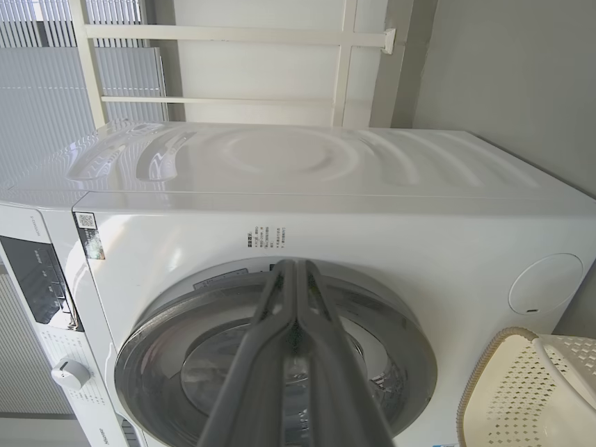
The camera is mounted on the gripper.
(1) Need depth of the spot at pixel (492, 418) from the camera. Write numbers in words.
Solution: fifty-four centimetres
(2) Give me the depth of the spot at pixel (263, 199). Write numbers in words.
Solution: forty centimetres
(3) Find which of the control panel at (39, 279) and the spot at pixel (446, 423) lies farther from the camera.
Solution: the spot at pixel (446, 423)
